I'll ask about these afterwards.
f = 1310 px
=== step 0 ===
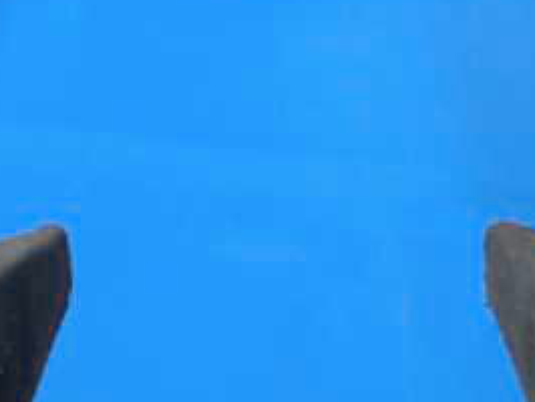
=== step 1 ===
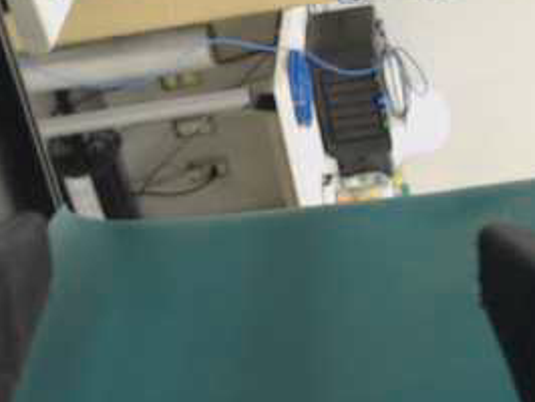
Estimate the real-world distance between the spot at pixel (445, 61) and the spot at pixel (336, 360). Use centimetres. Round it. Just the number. 225
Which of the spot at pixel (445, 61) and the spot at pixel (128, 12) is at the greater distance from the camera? spot at pixel (445, 61)
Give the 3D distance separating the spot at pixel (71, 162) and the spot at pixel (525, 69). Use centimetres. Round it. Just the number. 107
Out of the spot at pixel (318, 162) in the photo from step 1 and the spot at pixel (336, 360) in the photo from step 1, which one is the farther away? spot at pixel (318, 162) in the photo from step 1
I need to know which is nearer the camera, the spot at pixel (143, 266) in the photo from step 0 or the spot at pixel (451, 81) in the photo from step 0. spot at pixel (143, 266) in the photo from step 0
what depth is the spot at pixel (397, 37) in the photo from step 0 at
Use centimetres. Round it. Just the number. 68
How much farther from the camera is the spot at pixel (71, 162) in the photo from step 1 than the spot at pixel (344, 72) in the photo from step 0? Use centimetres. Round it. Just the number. 239
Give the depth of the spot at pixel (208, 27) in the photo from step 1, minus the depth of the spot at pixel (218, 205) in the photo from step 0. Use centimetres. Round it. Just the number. 203
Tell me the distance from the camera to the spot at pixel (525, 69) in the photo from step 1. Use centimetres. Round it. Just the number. 297
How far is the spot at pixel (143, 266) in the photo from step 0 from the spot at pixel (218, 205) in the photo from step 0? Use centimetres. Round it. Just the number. 5
